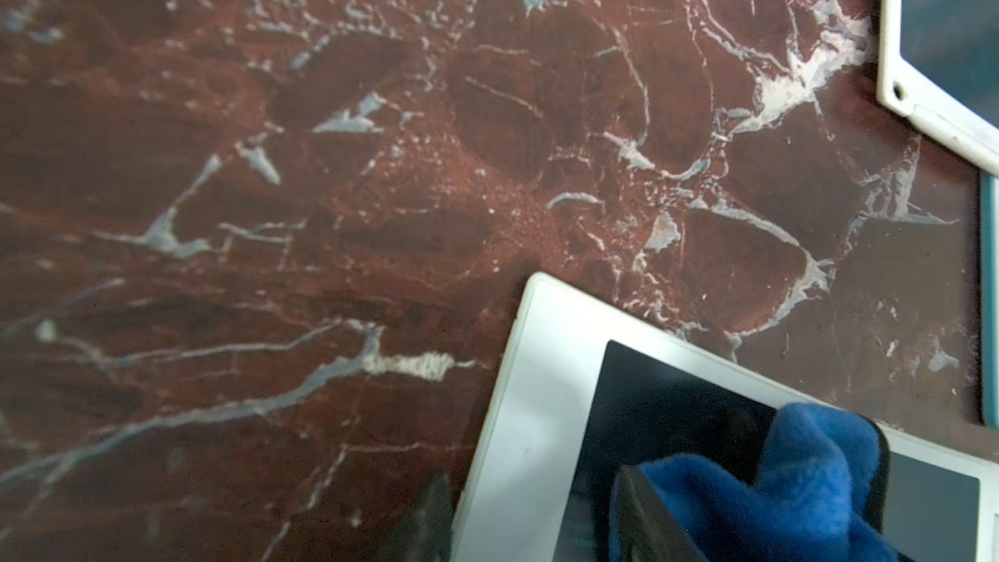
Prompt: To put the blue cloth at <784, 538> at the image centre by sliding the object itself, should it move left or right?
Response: Left.

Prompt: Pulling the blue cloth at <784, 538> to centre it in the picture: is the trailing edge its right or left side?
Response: Right.

